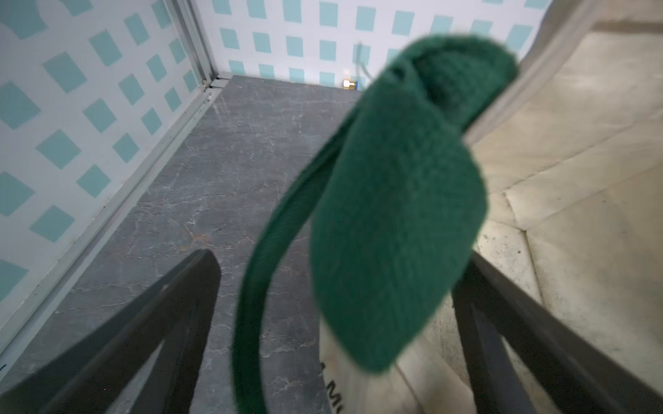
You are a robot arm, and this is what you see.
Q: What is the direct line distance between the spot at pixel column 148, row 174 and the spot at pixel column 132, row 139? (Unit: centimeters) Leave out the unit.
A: 5.2
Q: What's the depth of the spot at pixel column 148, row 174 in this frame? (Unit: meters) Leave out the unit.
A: 0.357
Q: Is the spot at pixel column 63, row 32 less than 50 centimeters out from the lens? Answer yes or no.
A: yes
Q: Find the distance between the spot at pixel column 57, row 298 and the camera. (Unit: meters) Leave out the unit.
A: 0.234
